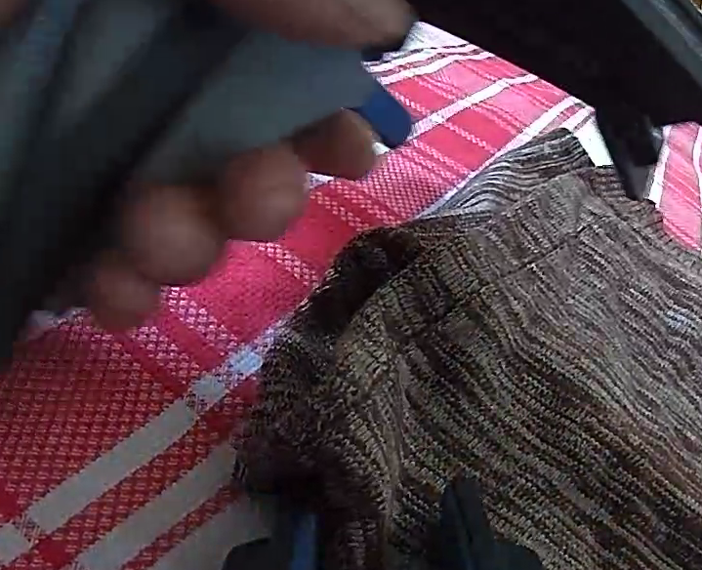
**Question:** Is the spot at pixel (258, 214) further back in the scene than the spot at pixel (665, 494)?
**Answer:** Nope

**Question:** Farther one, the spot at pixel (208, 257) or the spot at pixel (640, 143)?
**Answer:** The spot at pixel (640, 143) is the farther one.

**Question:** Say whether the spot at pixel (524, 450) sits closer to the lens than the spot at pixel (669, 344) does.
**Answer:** Yep

